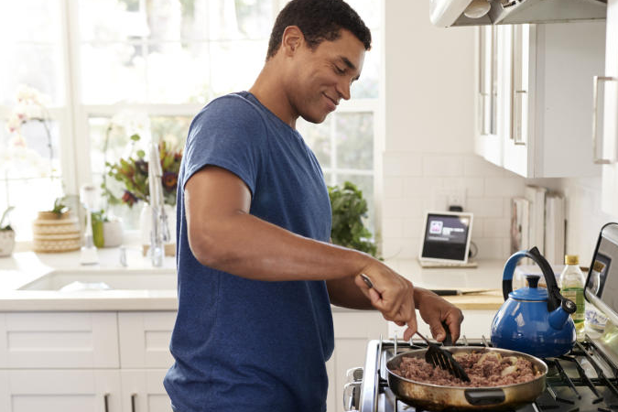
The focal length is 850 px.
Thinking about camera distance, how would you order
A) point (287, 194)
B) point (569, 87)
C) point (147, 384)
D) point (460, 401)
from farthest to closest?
1. point (147, 384)
2. point (569, 87)
3. point (287, 194)
4. point (460, 401)

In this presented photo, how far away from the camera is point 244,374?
165 centimetres

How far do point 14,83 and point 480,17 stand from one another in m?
2.51

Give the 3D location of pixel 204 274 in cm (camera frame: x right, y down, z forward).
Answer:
(-20, 13, 165)

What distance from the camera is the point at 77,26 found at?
392 cm

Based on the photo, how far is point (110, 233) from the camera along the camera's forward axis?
12.9 feet

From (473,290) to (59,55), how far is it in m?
2.29

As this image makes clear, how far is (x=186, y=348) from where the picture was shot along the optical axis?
1682 millimetres

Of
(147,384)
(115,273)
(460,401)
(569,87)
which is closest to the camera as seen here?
(460,401)

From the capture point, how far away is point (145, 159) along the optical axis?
3.69 metres

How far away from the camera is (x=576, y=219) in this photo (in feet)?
9.37

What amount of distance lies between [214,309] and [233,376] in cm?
14

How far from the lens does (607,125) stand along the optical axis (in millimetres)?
1254

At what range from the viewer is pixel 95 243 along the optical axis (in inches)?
152

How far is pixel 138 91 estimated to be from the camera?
3.94m

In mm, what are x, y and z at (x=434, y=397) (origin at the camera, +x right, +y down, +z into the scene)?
(209, 319, 1396)

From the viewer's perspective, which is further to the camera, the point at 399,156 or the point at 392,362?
the point at 399,156

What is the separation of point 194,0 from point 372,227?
1.32 m

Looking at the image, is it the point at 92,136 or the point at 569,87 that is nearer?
the point at 569,87

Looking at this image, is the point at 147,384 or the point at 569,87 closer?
the point at 569,87

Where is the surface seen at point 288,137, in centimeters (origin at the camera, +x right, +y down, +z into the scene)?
(-4, -14, 176)

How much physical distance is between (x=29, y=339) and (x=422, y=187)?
164 cm

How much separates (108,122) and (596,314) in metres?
2.65
